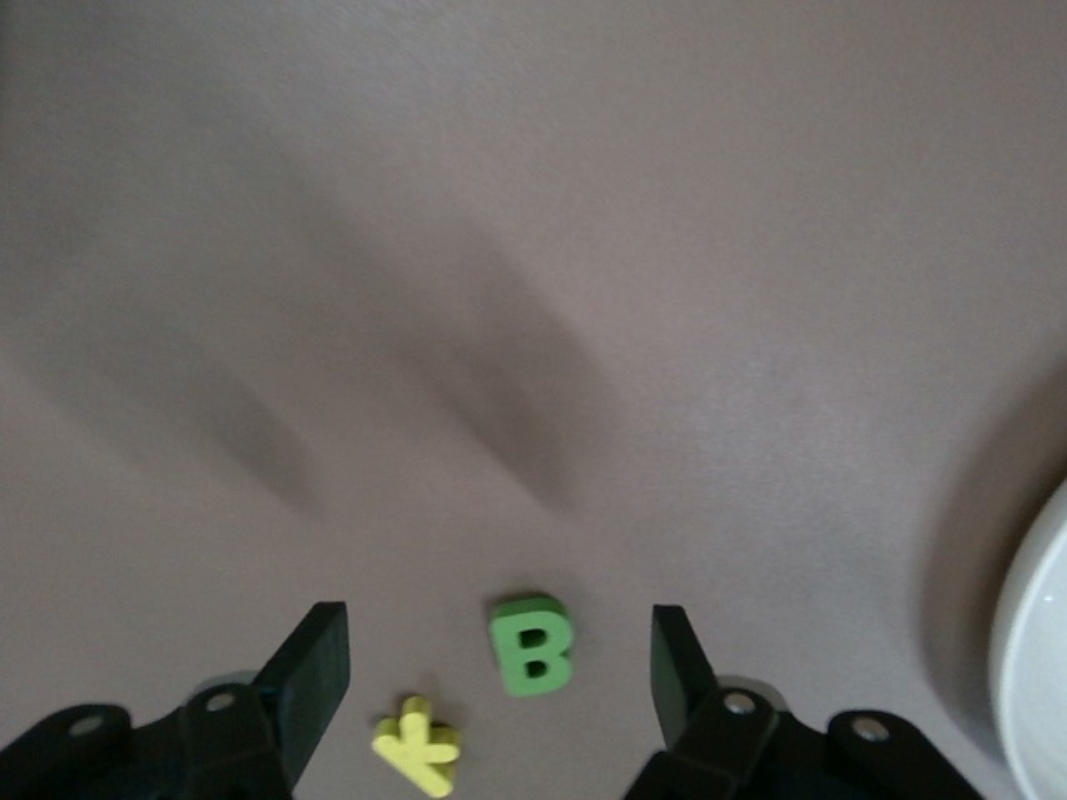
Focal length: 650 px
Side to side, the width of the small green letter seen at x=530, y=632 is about 2.5 cm.
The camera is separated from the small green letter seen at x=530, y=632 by 21.2 cm.
